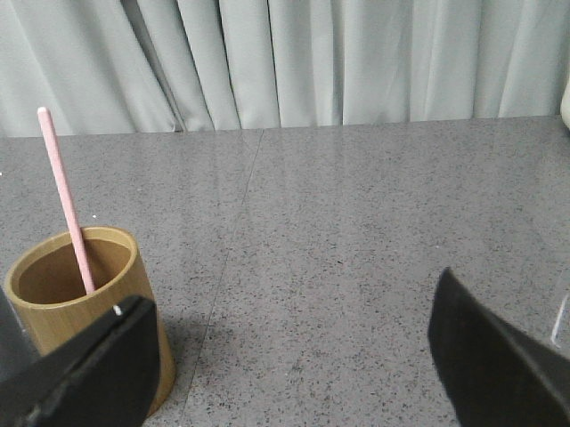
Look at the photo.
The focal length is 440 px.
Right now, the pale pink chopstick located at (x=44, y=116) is 10.4 inches from the gripper tips.
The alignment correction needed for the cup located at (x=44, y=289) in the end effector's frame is 6.7 inches left and 3.7 inches down.
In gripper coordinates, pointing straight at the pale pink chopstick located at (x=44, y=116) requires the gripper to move up.
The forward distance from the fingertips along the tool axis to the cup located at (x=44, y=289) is 6.6 inches.
